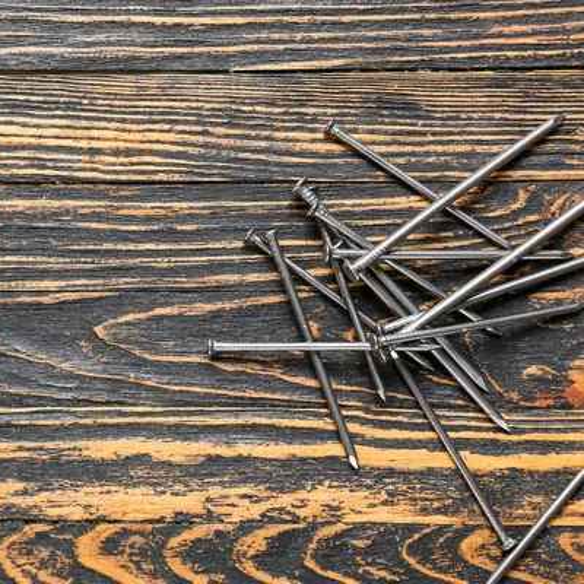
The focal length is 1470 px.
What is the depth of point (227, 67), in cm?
60.8
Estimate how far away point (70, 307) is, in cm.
58.7
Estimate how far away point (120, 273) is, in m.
0.590
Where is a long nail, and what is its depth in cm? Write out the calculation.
Location: (314, 356)
Edges: (270, 231), (358, 467)
Size in pixels = √((358 − 270)² + (467 − 231)²) = 252 px
Real size ≈ 10.0 cm
Depth = focal length × real size / size in pixels = 1470 × 10.0 / 252 = 58.3 cm
